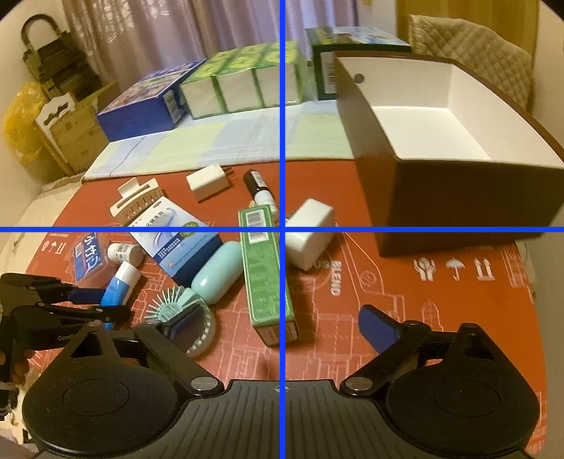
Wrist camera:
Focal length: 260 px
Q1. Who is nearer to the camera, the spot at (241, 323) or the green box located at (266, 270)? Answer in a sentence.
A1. The nearer one is the green box located at (266, 270).

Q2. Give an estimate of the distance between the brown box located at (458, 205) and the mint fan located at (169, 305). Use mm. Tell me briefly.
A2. Straight line: 266 millimeters.

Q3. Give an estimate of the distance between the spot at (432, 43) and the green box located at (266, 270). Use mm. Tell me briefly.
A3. Straight line: 703 millimeters.

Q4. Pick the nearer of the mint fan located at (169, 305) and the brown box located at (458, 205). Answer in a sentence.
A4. The nearer one is the brown box.

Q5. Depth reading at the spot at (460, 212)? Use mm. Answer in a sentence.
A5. I'd say 191 millimeters.

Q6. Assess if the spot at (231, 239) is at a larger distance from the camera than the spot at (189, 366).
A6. yes

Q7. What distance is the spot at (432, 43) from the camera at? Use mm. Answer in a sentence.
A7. Its depth is about 439 millimeters.

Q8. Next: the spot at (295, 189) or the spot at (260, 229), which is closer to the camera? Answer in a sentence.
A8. I'd say the spot at (260, 229).

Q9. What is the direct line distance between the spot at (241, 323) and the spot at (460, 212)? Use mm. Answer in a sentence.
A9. My estimate is 221 millimeters.

